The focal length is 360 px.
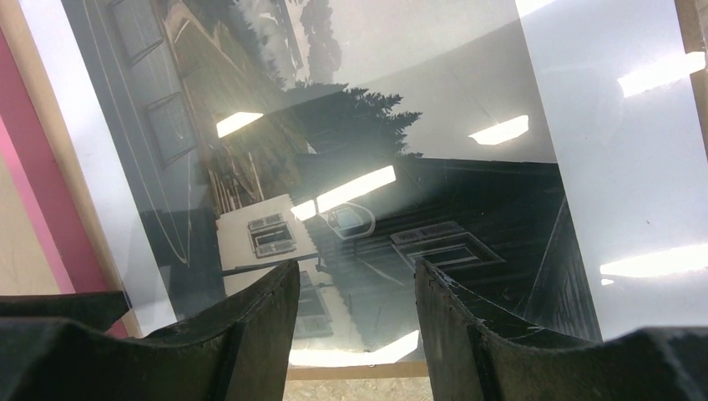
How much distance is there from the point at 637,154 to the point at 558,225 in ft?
0.105

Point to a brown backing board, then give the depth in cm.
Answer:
[359,369], 17.9 cm

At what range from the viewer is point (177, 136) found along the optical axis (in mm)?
195

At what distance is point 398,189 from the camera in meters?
0.148

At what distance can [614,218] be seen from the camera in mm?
118

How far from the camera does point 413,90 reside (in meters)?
0.137

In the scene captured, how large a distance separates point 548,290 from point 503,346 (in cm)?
8.5

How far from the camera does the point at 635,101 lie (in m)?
0.109

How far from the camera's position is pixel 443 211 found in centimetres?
14.2

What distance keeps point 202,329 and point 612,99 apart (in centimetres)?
13.1

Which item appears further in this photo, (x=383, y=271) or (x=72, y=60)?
(x=72, y=60)

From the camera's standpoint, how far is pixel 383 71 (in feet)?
0.459

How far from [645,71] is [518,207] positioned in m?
0.055

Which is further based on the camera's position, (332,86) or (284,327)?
(332,86)

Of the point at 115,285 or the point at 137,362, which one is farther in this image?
the point at 115,285

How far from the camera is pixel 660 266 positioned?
0.115 m

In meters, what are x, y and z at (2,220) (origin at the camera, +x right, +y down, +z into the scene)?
(-0.306, 0.012, 0.307)

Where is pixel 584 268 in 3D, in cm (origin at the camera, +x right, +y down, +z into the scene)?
(7.8, 2.2, 12.5)
